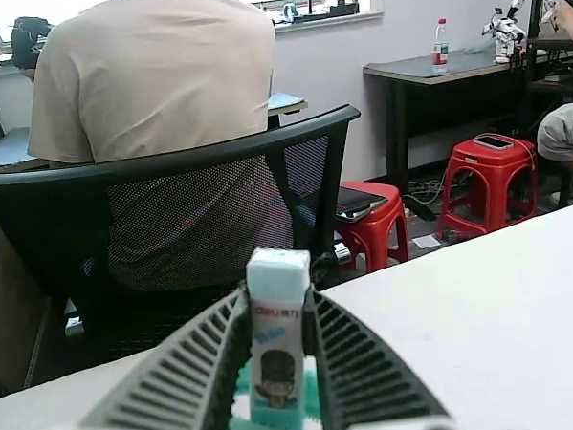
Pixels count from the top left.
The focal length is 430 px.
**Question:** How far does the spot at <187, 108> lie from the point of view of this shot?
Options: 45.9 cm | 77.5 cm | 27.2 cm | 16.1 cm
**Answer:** 77.5 cm

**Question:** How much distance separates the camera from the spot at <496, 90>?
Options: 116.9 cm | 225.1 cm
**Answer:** 225.1 cm

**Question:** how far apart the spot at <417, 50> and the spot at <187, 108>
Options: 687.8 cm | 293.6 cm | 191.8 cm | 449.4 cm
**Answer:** 191.8 cm

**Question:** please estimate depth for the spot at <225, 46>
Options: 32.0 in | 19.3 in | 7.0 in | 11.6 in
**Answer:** 32.0 in

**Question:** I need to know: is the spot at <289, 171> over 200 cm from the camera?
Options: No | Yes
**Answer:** No

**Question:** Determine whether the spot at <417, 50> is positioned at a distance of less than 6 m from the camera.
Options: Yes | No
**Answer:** Yes

